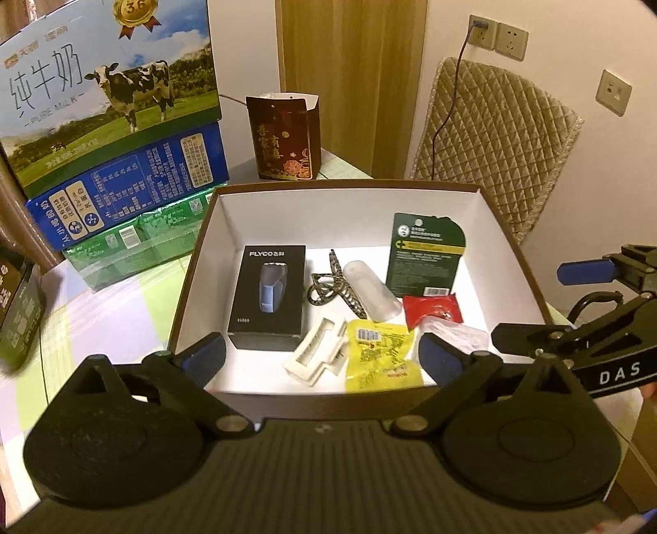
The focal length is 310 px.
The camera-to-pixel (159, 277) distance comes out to 414 millimeters.
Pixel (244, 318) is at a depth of 322 millimeters.
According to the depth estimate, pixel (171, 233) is 391 millimeters from the camera.
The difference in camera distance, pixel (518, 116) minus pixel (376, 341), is 252 millimeters.
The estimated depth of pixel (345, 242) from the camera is 436 millimeters.
